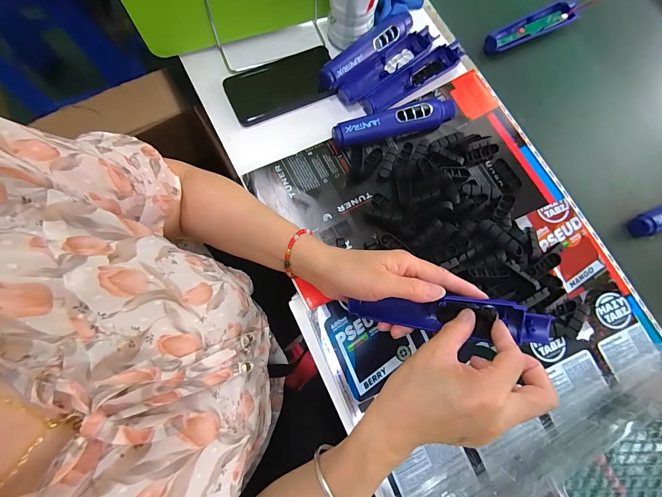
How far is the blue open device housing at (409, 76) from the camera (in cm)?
45.9
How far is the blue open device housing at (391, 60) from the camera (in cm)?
46.2
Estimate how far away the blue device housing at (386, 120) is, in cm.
43.7
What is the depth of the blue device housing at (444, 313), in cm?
30.1
